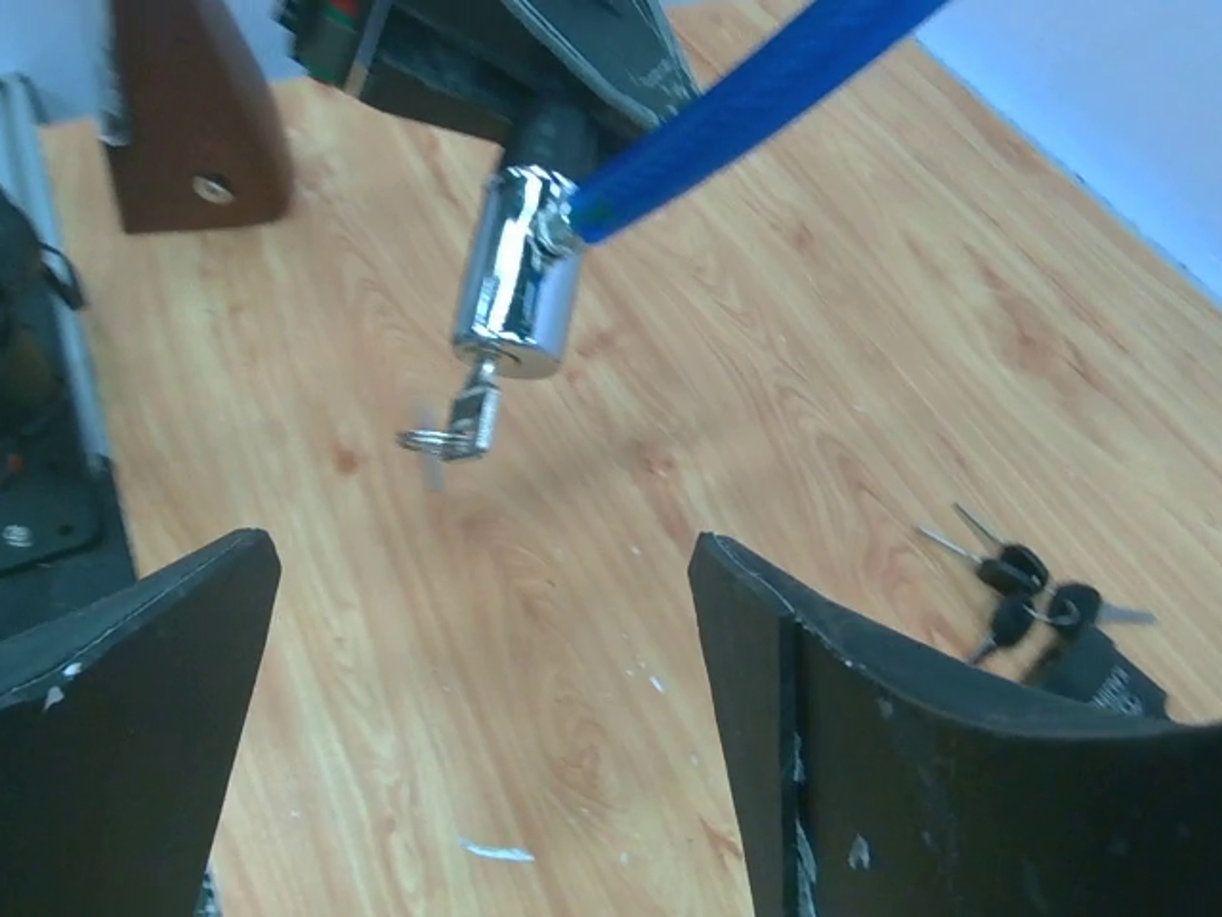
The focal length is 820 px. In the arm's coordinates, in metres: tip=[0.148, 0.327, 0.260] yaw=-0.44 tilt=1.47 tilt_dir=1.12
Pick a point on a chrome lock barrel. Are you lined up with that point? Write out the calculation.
Chrome lock barrel: pixel (518, 268)
Going straight down, the gripper lands at: (460, 815)
Offset right in the picture ~ 0.006 m
Offset up in the picture ~ 0.057 m
Picture right, in the arm's axes = (cos(yaw), sin(yaw)) = (cos(-0.44), sin(-0.44)) = (0.905, -0.426)
Picture up, in the arm's axes = (-sin(yaw), cos(yaw)) = (0.426, 0.905)
Move = offset right * picture right + offset up * picture up = 0.006 * (0.905, -0.426) + 0.057 * (0.426, 0.905) = (0.030, 0.049) m
Goal = tip + move = (0.148, 0.327) + (0.030, 0.049) = (0.178, 0.376) m
Distance to move = sqrt(0.030**2 + 0.049**2) = 0.057 m
Lined up (within 0.02 m)? 0.057 >= 0.02, so no
